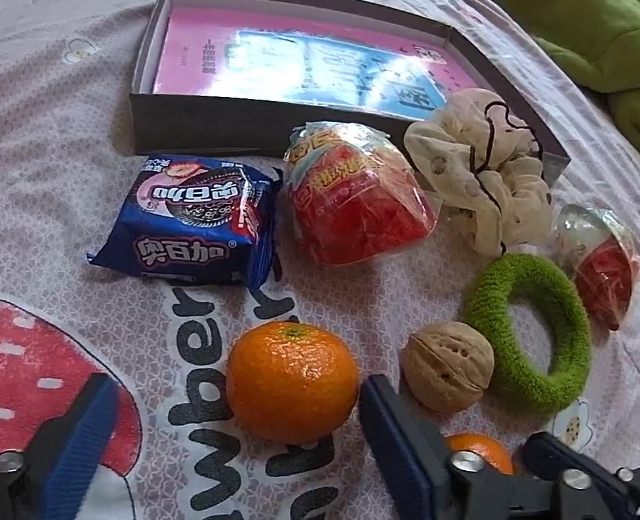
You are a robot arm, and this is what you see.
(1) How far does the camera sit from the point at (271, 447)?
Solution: approx. 11.9 centimeters
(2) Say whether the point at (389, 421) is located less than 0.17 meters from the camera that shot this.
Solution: yes
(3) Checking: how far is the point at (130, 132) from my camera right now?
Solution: approx. 19.3 centimeters
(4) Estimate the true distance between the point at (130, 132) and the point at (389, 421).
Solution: approx. 18.8 centimeters
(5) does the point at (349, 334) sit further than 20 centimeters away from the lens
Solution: no
